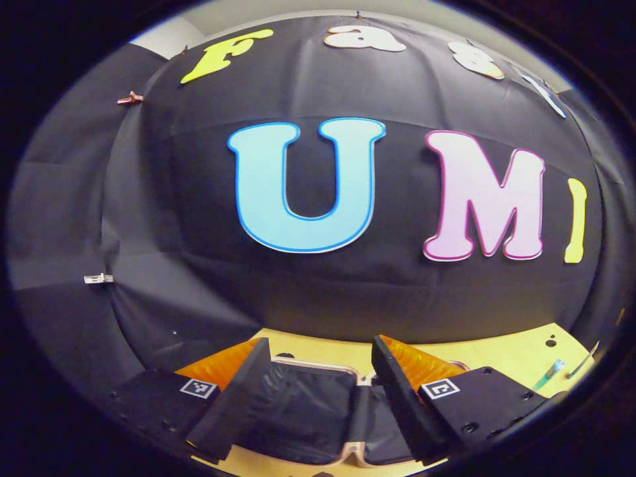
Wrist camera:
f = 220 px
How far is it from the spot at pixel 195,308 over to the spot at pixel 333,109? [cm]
~71.9 cm
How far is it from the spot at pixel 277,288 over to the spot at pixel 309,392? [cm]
~29.4 cm
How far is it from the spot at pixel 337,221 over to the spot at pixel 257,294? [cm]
~32.1 cm
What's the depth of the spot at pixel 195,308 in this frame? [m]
~0.553 m
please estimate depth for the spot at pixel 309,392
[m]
~0.301 m
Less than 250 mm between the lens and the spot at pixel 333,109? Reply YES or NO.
NO
